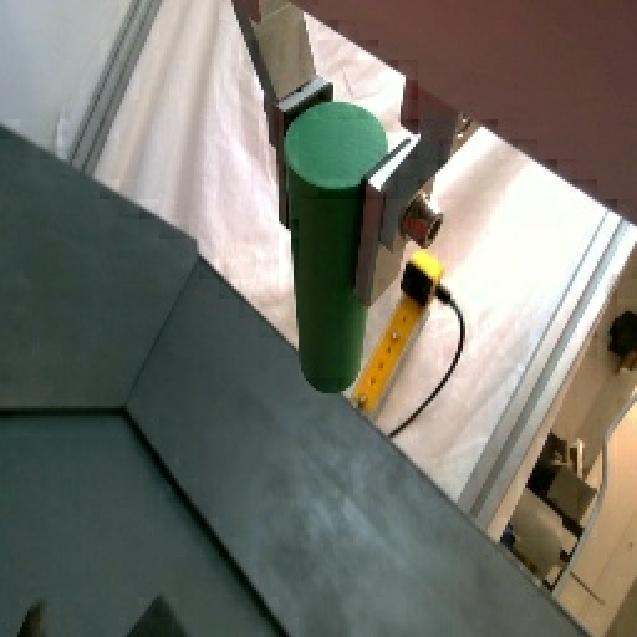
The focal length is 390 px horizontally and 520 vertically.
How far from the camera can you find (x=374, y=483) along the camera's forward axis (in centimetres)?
44.0

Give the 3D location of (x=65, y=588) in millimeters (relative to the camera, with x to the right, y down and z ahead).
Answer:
(-171, 140, 269)

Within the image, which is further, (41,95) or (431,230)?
(41,95)

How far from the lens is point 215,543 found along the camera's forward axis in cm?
39.9

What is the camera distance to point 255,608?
0.37 m

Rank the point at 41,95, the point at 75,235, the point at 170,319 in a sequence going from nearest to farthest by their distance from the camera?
1. the point at 75,235
2. the point at 170,319
3. the point at 41,95

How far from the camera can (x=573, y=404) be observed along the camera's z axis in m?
4.03

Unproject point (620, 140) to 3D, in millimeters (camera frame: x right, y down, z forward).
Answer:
(48, -21, 59)

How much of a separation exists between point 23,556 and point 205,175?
1.874 ft

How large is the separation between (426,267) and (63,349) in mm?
423

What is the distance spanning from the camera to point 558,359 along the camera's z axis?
0.49m

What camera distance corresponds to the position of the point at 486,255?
0.55m

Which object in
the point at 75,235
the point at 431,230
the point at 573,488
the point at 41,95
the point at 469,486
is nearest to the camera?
the point at 431,230

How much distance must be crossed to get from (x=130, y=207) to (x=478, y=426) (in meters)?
0.51

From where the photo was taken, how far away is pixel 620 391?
4006 millimetres

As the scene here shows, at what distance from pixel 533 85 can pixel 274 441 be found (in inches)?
16.58

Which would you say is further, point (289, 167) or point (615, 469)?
point (615, 469)

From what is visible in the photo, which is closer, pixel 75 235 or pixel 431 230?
pixel 431 230

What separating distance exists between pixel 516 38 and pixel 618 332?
5.46m

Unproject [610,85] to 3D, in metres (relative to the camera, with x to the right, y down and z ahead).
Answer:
(0.044, -0.026, 0.057)

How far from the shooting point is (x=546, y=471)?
343.5cm

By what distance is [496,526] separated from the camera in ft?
1.58

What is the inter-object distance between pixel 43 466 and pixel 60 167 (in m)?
0.24
